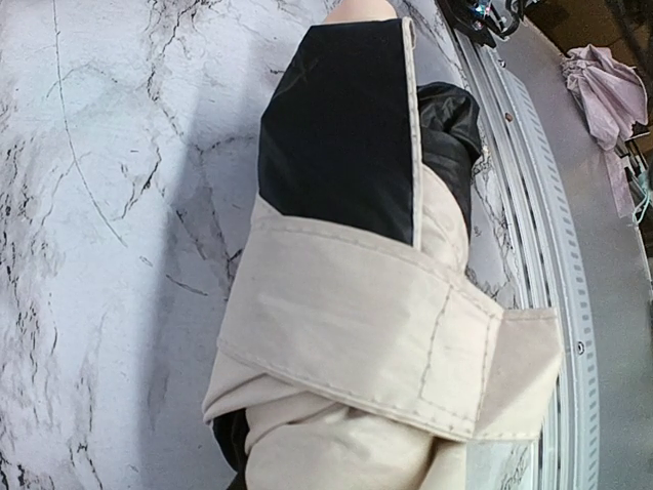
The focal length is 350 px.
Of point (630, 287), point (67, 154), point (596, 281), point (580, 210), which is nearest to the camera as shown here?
point (67, 154)

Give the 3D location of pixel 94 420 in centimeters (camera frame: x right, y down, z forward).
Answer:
(-6.6, 4.9, 7.5)

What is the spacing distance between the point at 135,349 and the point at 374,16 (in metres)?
0.135

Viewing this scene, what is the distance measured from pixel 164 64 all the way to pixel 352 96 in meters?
0.093

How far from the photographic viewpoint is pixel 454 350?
58mm

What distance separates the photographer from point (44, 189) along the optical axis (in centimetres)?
8.5

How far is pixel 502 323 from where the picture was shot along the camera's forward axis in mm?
65

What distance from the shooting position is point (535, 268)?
0.202 meters

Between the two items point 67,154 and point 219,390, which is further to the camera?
point 67,154

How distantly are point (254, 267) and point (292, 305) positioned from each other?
0.043ft

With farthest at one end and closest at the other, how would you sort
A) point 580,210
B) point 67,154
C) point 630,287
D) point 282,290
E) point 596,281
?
point 630,287 > point 580,210 > point 596,281 > point 67,154 > point 282,290

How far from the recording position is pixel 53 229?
0.276 ft

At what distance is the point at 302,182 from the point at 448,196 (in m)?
0.033

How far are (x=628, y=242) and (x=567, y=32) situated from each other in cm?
209.4

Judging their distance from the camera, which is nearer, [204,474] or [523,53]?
[204,474]

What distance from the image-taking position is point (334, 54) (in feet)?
0.266

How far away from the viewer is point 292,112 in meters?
0.079

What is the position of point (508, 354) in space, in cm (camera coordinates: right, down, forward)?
(3.6, 2.2, 6.0)

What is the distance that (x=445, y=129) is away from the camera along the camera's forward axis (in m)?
0.088

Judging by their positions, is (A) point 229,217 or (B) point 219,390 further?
(A) point 229,217

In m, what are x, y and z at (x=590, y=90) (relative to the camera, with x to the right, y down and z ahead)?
(0.444, -0.264, 0.426)

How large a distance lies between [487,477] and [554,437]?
0.081m

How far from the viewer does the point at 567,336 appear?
8.00 inches
